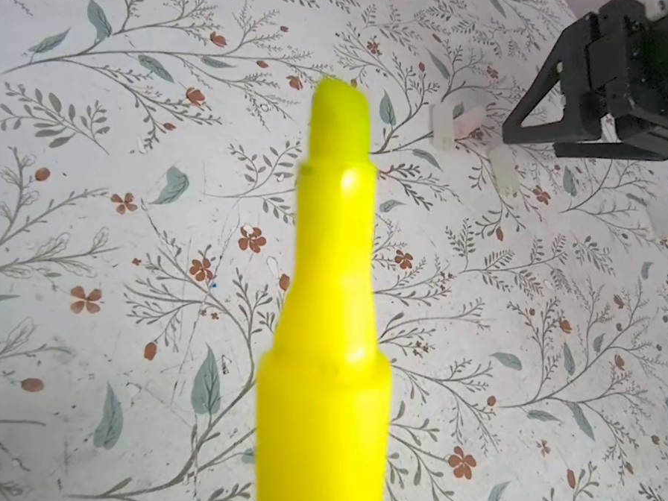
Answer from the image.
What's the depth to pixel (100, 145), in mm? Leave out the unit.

266

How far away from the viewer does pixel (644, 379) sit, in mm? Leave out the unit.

395

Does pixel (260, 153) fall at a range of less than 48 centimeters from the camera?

yes

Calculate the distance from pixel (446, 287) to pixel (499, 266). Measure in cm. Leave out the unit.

5.9

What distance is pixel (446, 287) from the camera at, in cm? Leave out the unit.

33.8

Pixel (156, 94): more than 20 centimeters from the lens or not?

yes

